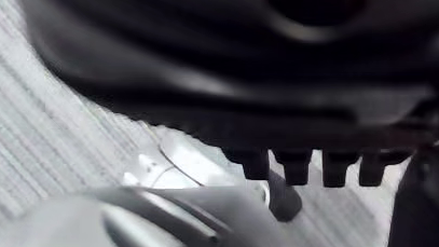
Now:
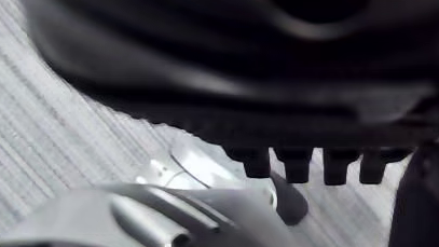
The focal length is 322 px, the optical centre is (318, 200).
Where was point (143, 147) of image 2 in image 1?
[134, 140]
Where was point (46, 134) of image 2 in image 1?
[34, 126]
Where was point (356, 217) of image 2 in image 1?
[350, 213]
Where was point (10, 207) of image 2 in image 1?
out of view
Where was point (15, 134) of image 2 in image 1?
[1, 126]
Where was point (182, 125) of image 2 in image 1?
on the gripper
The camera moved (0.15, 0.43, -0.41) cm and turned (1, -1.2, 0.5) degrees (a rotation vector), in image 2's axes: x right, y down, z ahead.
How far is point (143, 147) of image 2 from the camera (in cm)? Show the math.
In image 1: (134, 140)
Lens distortion: small
With the camera's turn undone = (134, 140) rotated by (-1, 1.2, -0.5) degrees = (143, 148)
Shift in y = 148 - 147 = 1 px, too small to triangulate
Estimated depth: about 59.2 cm
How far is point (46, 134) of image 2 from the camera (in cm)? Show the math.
In image 1: (34, 126)
Lens distortion: small
With the camera's turn undone = (34, 126) rotated by (-1, 1.2, -0.5) degrees = (46, 136)
Shift in y = 136 - 134 = 2 px, too small to triangulate
Estimated depth: about 55.3 cm
